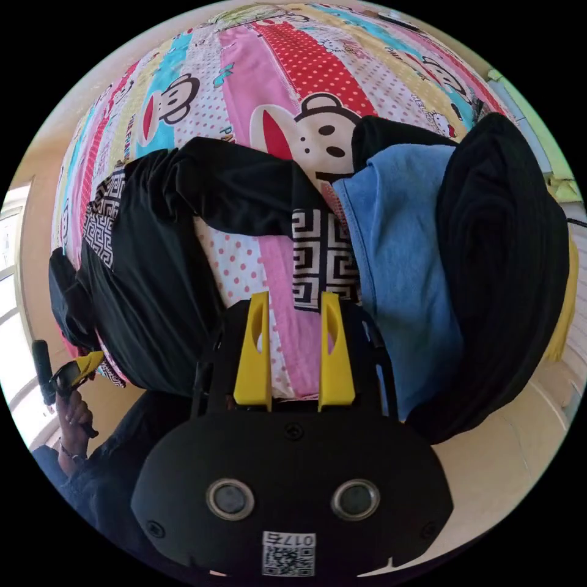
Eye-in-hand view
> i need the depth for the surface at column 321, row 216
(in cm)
~17.4 centimetres.
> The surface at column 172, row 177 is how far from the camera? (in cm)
~17.5 centimetres.
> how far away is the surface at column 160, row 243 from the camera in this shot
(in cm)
~22.4 centimetres.
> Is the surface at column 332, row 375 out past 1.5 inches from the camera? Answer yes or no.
Yes.
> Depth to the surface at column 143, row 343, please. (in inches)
~10.5 inches.
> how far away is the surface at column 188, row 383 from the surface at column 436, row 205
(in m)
~0.457 metres.
